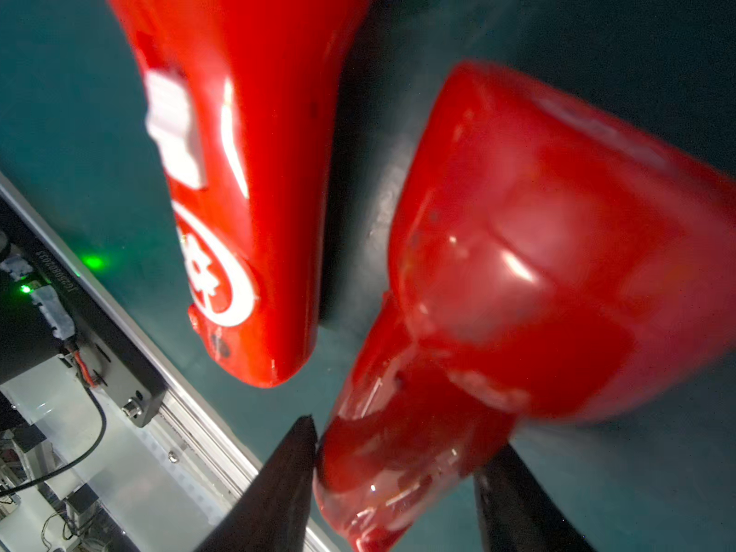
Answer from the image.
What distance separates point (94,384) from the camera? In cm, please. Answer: Depth: 24.5 centimetres.
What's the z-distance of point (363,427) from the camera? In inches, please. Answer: It's 2.9 inches away.
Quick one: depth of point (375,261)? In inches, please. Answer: 3.7 inches or so.
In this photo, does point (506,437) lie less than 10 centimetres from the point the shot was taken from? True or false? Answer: true
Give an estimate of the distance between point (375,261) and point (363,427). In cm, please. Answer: Estimated: 4.2 centimetres.
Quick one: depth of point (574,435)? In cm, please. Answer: I'd estimate 8.6 centimetres.
